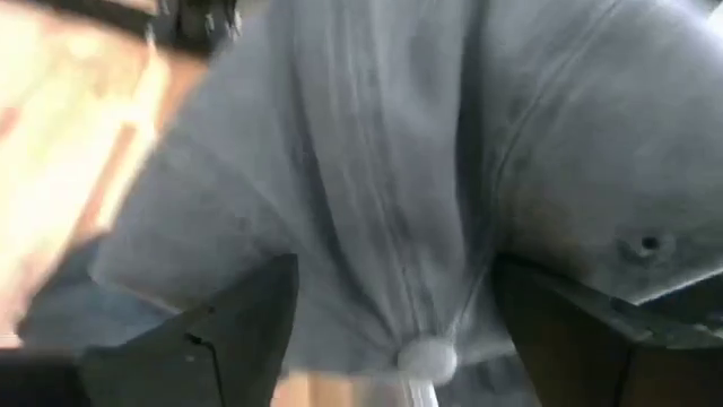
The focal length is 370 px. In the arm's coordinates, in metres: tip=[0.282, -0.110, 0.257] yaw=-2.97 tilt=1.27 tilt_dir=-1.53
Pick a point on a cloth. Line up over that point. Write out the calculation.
Cloth: pixel (410, 136)
Going straight down, the gripper lands at: (404, 265)
Error right in the picture ≈ -0.016 m
Error up in the picture ≈ 0.009 m
Picture right, in the arm's axes = (cos(yaw), sin(yaw)) = (cos(-2.97), sin(-2.97)) = (-0.985, -0.171)
Picture up, in the arm's axes = (-sin(yaw), cos(yaw)) = (0.171, -0.985)
Move = error right · picture right + error up · picture up = -0.016 · (-0.985, -0.171) + 0.009 · (0.171, -0.985) = (0.017, -0.006) m
Target = tip + move = (0.282, -0.110) + (0.017, -0.006) = (0.299, -0.116) m
Length of the move = √(0.017² + (-0.006)²) = 0.018 m
Lined up already (within 0.02 m)? 0.018 < 0.02, so yes
